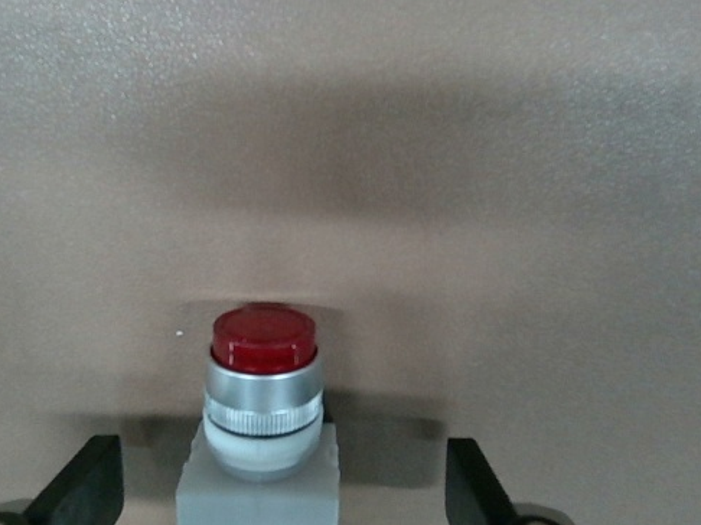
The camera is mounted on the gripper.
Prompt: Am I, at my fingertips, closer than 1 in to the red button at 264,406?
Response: no

